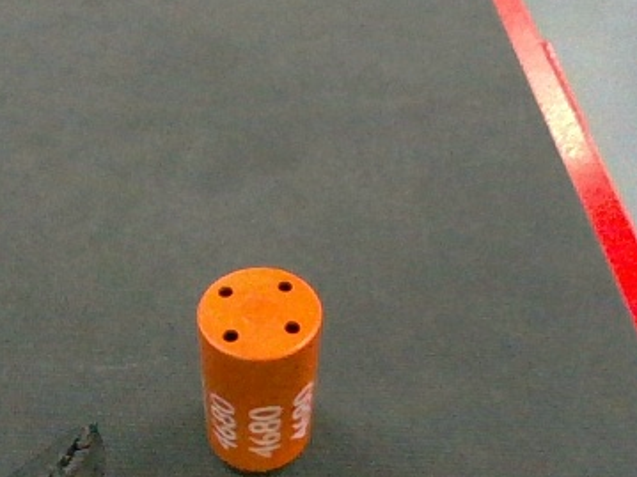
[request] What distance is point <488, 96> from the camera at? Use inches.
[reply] about 21.9 in
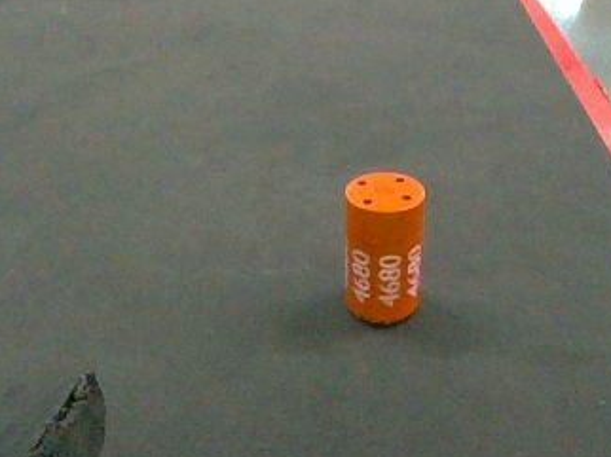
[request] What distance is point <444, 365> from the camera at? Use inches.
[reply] about 16.2 in
